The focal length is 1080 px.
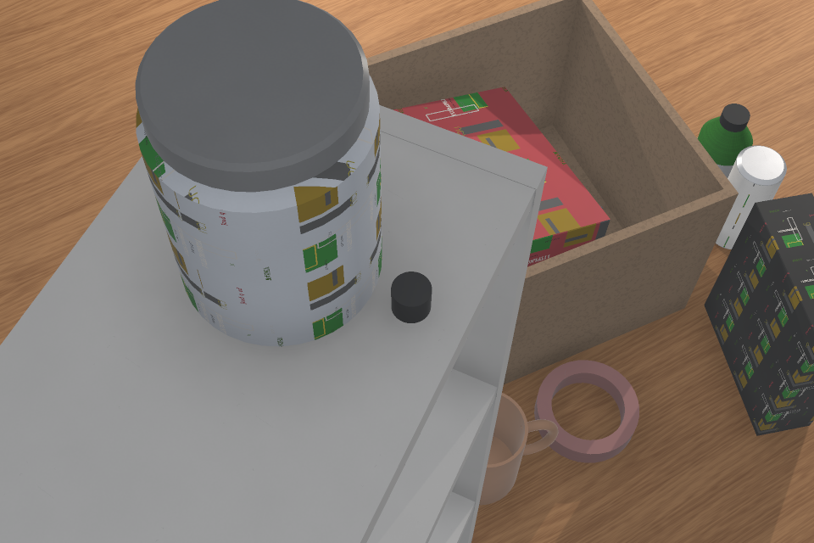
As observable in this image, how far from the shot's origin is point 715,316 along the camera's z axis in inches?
46.50

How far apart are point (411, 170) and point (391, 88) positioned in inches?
26.02

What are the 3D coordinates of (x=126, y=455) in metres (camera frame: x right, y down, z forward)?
(-0.110, 0.072, 0.424)

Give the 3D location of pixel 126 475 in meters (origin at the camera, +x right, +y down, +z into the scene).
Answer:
(-0.109, 0.079, 0.419)

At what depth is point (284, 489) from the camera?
16.42 inches

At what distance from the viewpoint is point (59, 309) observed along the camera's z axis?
1.502ft

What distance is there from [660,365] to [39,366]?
843mm

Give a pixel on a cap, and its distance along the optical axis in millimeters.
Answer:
[411,297], 446 millimeters

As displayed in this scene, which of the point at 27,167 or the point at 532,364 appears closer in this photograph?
the point at 532,364

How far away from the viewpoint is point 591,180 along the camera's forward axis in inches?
50.78

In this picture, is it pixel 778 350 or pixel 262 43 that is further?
pixel 778 350

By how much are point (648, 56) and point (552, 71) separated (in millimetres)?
220

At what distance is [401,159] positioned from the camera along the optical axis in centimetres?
50.1

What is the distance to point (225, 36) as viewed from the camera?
1.231 ft

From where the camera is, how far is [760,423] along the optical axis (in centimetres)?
111.2

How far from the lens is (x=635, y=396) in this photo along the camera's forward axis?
1122 millimetres

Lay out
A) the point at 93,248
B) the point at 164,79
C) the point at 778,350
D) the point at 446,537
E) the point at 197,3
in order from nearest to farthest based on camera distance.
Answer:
the point at 164,79 → the point at 93,248 → the point at 446,537 → the point at 778,350 → the point at 197,3

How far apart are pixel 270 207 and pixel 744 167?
88.4 centimetres
